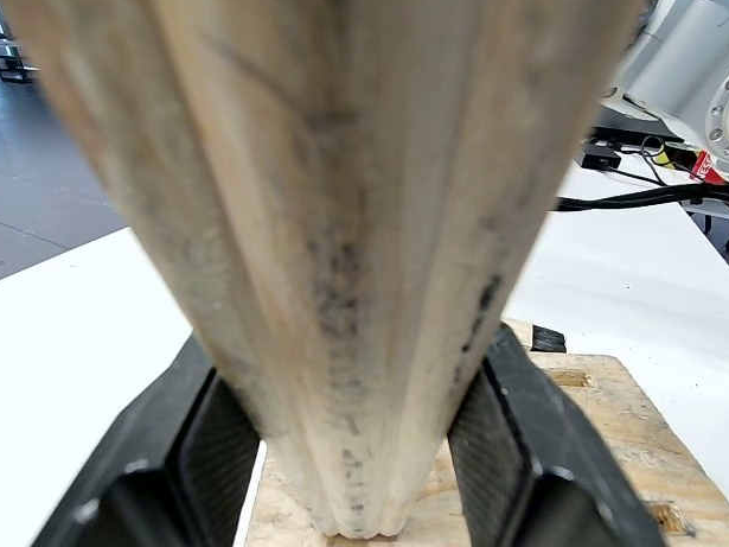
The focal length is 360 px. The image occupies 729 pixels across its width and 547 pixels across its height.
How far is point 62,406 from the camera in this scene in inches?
7.93

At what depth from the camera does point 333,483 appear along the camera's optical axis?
0.251 feet

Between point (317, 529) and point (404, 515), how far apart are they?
0.092 feet

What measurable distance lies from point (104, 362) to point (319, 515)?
209 millimetres

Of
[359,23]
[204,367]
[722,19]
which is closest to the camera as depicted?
[359,23]

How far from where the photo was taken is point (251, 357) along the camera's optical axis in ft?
0.18

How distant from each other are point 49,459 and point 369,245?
0.758ft

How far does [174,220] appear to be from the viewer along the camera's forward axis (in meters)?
0.04

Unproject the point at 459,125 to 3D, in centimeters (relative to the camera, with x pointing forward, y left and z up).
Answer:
(3.6, -0.9, 1.4)

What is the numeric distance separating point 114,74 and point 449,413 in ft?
0.22

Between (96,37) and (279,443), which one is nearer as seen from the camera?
(96,37)

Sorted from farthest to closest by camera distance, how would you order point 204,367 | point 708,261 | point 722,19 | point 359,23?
point 708,261 → point 722,19 → point 204,367 → point 359,23

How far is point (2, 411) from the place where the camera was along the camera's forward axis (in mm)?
195

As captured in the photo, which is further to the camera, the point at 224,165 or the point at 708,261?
the point at 708,261

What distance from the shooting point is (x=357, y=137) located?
0.04m

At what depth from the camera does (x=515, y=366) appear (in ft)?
0.20

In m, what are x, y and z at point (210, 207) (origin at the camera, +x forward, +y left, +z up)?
(0.041, 0.017, 0.007)

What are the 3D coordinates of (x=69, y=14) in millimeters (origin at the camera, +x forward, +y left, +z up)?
(30, 24, 21)

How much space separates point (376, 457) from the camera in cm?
6.9

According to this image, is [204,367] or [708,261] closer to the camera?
[204,367]

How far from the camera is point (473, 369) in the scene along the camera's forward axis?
0.06 meters
